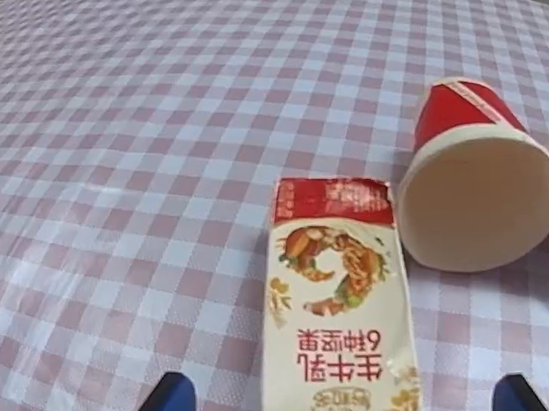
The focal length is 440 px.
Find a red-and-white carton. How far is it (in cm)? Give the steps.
Position in the image: (341, 319)
Edges: (264, 317), (411, 315)
Apparent span = √((411 − 264)² + (317 − 315)²) = 147 px
Real span ≈ 5.0 cm
Distance from the camera = focal length × real span / apparent span = 440 × 5.0 / 147 = 15.0 cm
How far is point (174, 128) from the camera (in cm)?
25.7
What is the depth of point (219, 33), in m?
0.331
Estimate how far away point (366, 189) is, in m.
0.182
